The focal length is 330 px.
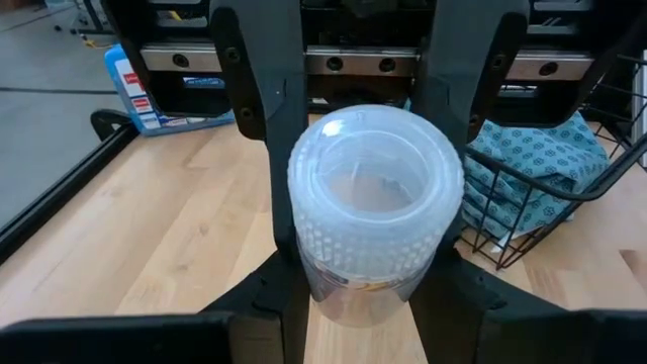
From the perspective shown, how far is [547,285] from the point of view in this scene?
0.974 ft

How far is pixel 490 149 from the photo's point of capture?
1.054 feet

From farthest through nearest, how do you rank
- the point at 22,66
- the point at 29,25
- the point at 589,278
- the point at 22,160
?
the point at 29,25
the point at 22,66
the point at 22,160
the point at 589,278

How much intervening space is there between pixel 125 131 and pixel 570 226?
0.618 meters

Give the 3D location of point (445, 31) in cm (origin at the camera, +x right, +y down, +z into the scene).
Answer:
(3.7, -4.7, 10.0)

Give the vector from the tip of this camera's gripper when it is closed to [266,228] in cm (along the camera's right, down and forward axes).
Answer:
(-7.8, 2.9, 26.1)

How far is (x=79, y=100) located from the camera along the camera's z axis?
270.8cm

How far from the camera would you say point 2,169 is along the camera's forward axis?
2020 mm

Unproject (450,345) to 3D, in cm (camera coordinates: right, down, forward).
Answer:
(2.7, 3.5, 7.2)

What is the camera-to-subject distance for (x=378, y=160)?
6.6cm

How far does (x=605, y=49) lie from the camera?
0.112m

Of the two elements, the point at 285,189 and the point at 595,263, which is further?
the point at 595,263

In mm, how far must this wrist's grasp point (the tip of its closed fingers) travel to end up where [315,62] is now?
68

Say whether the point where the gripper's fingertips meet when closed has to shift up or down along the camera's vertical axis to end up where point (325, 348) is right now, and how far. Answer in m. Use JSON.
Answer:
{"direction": "down", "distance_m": 0.115}

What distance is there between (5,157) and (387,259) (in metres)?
2.950

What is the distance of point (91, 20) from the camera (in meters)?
4.104

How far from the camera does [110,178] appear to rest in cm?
45.3

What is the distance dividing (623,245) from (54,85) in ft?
12.994

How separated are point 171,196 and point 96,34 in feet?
15.554

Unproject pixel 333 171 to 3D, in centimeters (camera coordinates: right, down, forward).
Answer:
(0.1, -0.3, 6.5)

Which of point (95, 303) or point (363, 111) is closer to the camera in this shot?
point (363, 111)

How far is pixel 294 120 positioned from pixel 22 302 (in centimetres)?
38.0

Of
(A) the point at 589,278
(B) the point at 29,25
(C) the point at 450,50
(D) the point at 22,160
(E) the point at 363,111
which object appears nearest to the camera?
(E) the point at 363,111

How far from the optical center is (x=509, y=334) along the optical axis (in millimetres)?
52

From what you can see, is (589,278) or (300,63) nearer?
(300,63)

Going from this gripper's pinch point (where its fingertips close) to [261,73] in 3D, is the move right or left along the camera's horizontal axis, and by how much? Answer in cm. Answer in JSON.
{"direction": "left", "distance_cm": 3.0}
